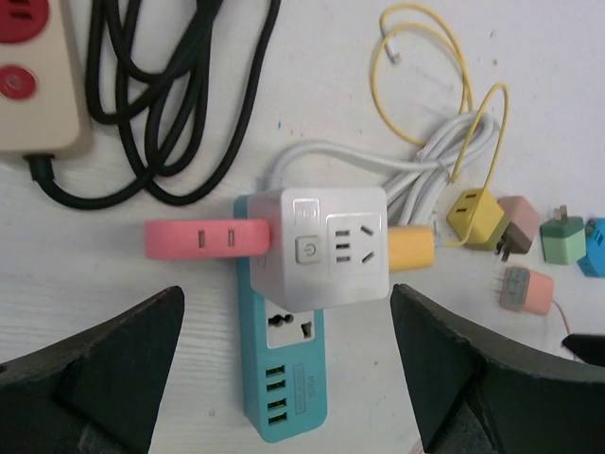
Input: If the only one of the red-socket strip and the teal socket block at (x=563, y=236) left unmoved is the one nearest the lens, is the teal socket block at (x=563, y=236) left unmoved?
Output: no
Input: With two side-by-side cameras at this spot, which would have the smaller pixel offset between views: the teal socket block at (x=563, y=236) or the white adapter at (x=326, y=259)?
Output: the teal socket block
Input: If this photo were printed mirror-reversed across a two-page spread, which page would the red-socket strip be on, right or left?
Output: right
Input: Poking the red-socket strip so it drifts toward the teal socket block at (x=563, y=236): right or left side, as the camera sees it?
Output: left
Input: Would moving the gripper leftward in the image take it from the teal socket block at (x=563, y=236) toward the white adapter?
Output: yes
